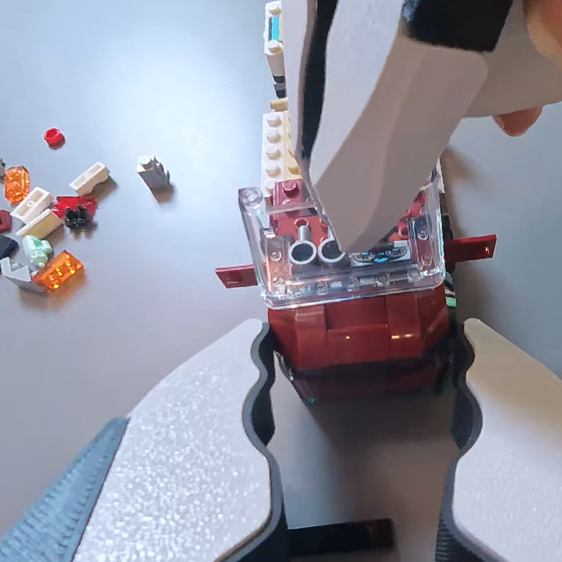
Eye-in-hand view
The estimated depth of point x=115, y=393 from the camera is 7.1 inches.
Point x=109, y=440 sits 3.5 inches from the camera.
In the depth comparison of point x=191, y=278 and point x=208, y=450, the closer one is point x=208, y=450.
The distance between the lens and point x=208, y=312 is 7.4 inches.
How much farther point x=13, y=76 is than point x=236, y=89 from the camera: 1.8 inches.
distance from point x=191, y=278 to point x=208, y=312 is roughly 0.7 inches
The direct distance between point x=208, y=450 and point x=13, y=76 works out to 10.6 inches.
